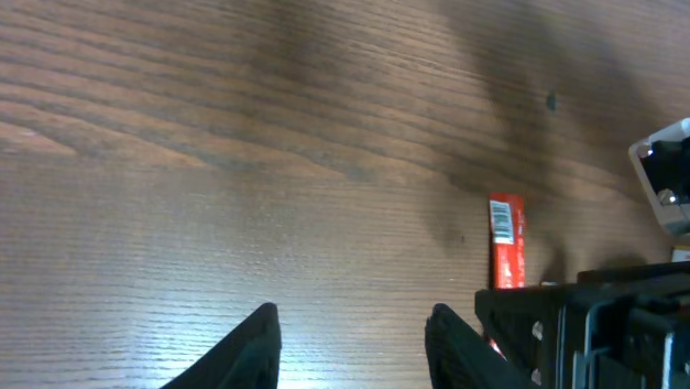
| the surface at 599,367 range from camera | 12.8 cm |
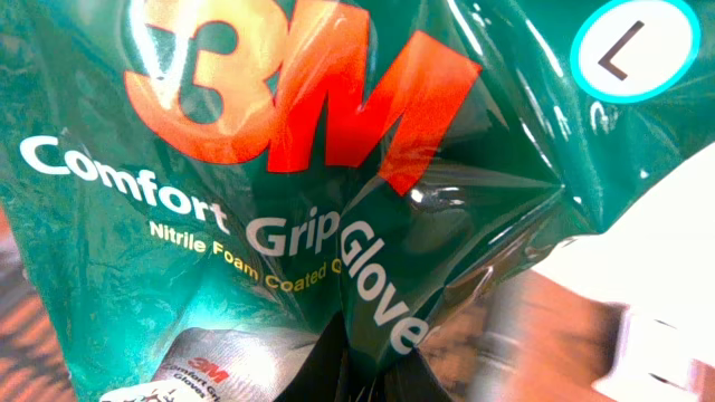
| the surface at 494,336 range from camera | 55.3 cm |
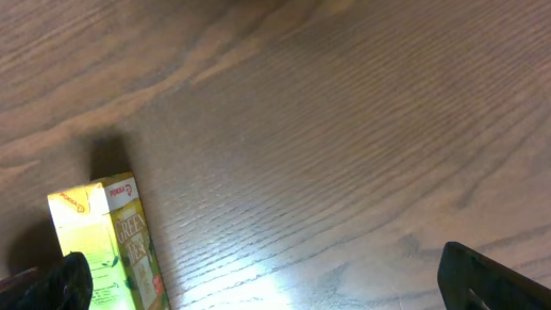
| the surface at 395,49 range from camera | 26.7 cm |
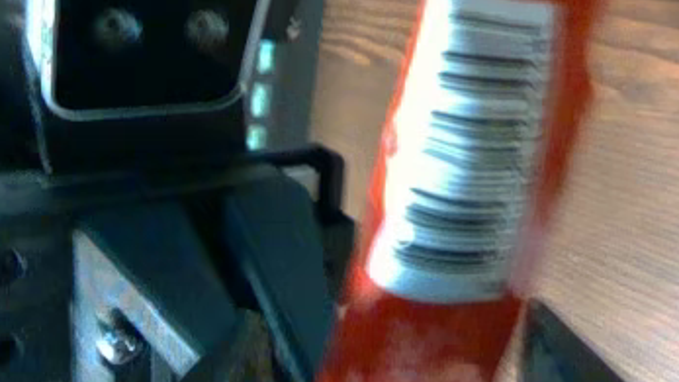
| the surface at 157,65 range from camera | 13.2 cm |
